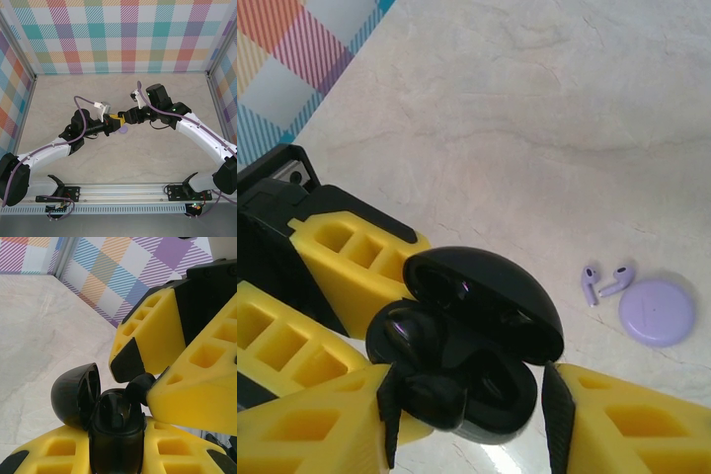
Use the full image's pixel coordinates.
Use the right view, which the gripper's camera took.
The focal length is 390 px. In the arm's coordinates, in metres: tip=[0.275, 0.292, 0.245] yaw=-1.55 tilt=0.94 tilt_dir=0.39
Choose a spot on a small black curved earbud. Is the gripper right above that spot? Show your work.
Small black curved earbud: pixel (433, 392)
Going straight down, the gripper lands at: (471, 384)
Gap right in the image ≈ -0.003 m
Gap up in the image ≈ -0.002 m
Image right, in the arm's axes = (cos(yaw), sin(yaw)) = (cos(-1.55), sin(-1.55)) = (0.021, -1.000)
Image up, in the arm's axes = (-sin(yaw), cos(yaw)) = (1.000, 0.021)
Move = gap right × image right + gap up × image up = -0.003 × (0.021, -1.000) + (-0.002) × (1.000, 0.021) = (-0.002, 0.003) m
Target = tip + move = (0.275, 0.292) + (-0.002, 0.003) = (0.273, 0.295) m
Distance to move = √((-0.002)² + 0.003²) = 0.004 m
Lined up (within 0.02 m)? 0.004 < 0.02, so yes
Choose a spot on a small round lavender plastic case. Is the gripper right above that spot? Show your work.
Small round lavender plastic case: pixel (656, 310)
Going straight down, the gripper lands at: (471, 384)
Gap right in the image ≈ 0.039 m
Gap up in the image ≈ 0.052 m
Image right, in the arm's axes = (cos(yaw), sin(yaw)) = (cos(-1.55), sin(-1.55)) = (0.021, -1.000)
Image up, in the arm's axes = (-sin(yaw), cos(yaw)) = (1.000, 0.021)
Move = gap right × image right + gap up × image up = 0.039 × (0.021, -1.000) + 0.052 × (1.000, 0.021) = (0.053, -0.038) m
Target = tip + move = (0.275, 0.292) + (0.053, -0.038) = (0.328, 0.254) m
Distance to move = √(0.053² + (-0.038)²) = 0.065 m
Lined up (within 0.02 m)? 0.065 ≥ 0.02, so no
